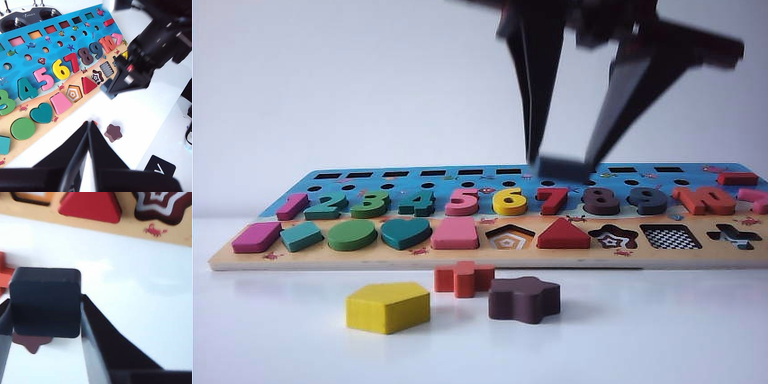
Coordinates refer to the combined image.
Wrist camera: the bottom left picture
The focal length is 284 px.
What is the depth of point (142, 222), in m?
0.169
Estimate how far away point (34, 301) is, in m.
0.119
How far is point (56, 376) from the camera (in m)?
0.235
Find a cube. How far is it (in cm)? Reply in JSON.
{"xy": [45, 302], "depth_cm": 11.9}
